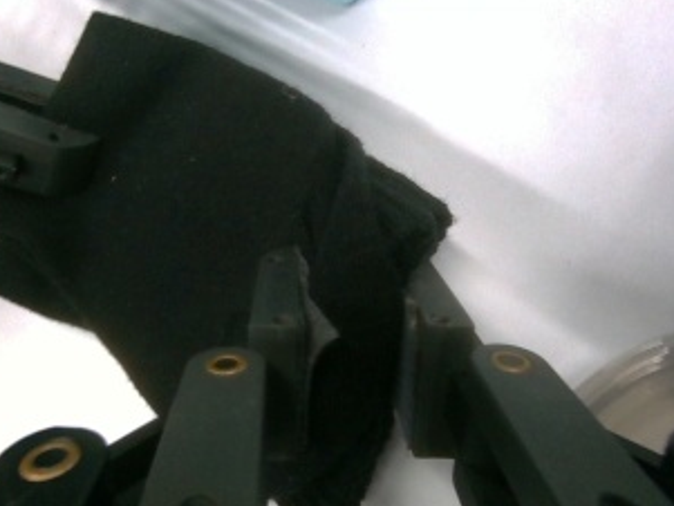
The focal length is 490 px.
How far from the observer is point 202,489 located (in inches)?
1.80

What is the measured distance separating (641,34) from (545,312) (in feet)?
0.201

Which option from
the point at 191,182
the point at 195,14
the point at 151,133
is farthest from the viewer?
the point at 195,14

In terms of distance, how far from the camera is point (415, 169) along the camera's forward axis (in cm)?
11.8

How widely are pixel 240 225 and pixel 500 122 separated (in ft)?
0.207

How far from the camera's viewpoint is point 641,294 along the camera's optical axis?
3.87 inches

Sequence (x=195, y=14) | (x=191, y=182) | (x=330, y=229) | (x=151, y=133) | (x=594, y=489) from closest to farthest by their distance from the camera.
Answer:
(x=594, y=489), (x=330, y=229), (x=191, y=182), (x=151, y=133), (x=195, y=14)

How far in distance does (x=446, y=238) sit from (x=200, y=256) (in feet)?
0.178

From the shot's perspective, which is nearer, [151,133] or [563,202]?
[563,202]

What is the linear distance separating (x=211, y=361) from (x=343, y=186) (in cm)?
3.8

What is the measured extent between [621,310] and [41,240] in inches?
5.81

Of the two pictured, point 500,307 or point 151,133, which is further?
point 151,133

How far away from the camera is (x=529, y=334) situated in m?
0.104

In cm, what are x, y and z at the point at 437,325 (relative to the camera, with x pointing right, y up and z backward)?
(1.4, -1.0, -7.1)

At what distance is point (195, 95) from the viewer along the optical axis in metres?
0.122

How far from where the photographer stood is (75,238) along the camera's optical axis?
0.132 meters

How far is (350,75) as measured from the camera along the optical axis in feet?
0.421

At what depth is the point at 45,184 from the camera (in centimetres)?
12.8

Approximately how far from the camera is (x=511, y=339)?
0.105 meters

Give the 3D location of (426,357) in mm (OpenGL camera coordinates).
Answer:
(13, -15, -72)

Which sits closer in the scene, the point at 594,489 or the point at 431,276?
the point at 594,489

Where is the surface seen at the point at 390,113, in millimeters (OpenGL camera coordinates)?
(13, 35, -122)

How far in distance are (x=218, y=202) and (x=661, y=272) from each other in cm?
8.7
